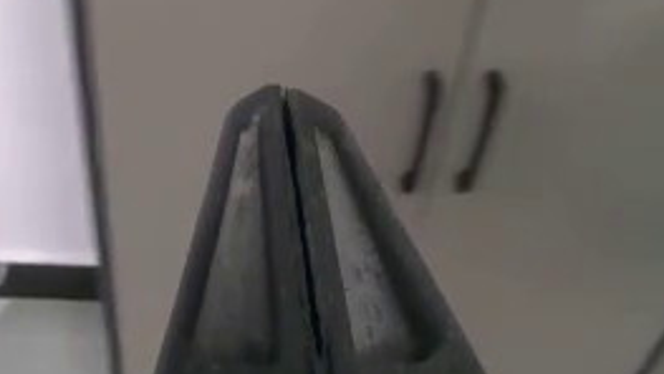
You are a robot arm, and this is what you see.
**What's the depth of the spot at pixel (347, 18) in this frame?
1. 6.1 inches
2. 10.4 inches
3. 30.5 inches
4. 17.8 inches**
4

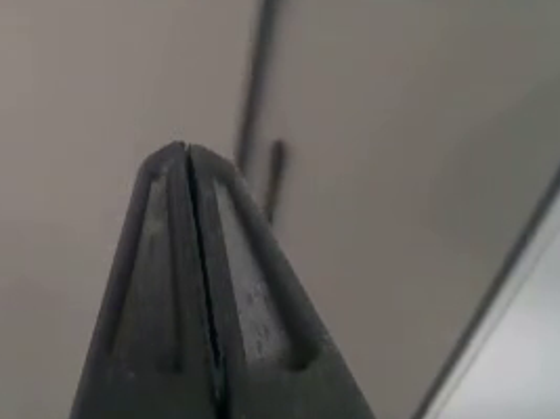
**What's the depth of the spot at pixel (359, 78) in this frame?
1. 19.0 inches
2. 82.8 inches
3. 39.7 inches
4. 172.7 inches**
1

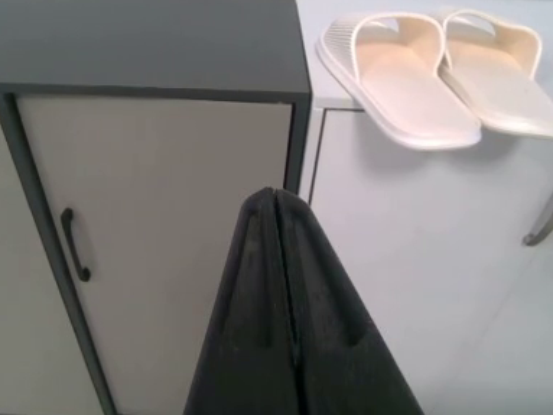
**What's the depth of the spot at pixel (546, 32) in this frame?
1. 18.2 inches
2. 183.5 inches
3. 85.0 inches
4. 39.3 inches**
1

